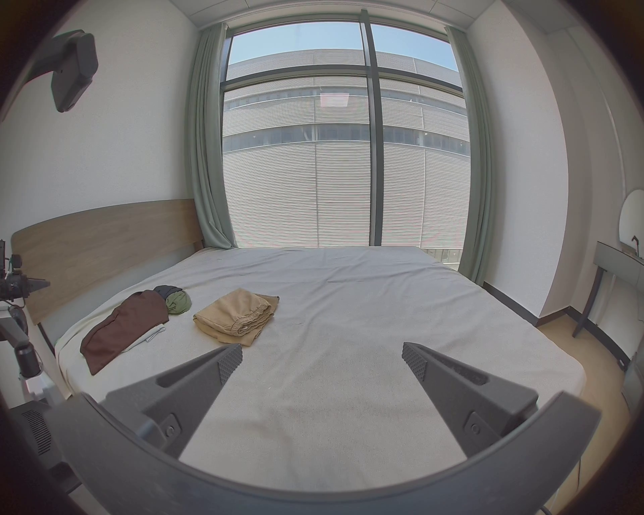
From the camera's viewpoint, the closer of the point at (421,169) and the point at (195,290) is the point at (195,290).
The actual distance between the point at (215,296) and the point at (421,169) is close to 69 in.
The nearer to the camera, of the point at (395,265) and the point at (420,276), is the point at (420,276).
Seen from the camera, the point at (191,159) lies at a depth of 45 in.
Between the point at (357,280) and the point at (215,296), the one more in the foreground is the point at (215,296).
